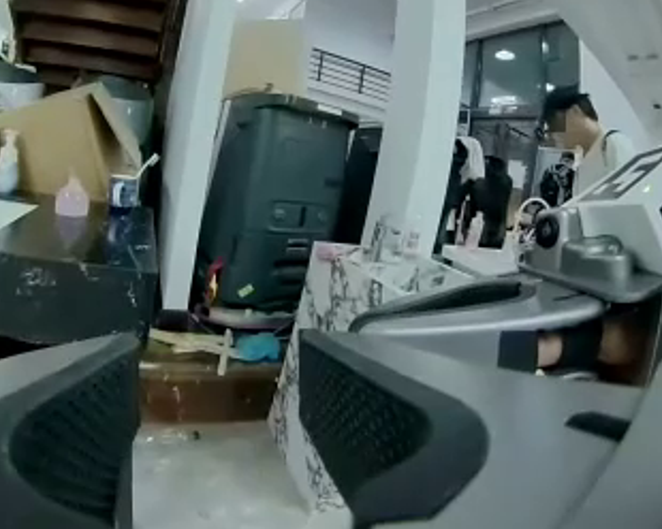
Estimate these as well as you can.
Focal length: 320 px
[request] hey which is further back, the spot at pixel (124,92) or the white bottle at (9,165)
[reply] I'd go with the spot at pixel (124,92).
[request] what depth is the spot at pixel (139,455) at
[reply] Roughly 96.8 cm.
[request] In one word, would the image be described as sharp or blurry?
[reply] Blurry
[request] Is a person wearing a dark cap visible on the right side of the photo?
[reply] Yes, one is visible.
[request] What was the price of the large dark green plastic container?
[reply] The price of the container cannot be determined from the photo.
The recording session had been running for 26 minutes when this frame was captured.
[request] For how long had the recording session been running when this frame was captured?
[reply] The recording session had been running for 26 minutes.
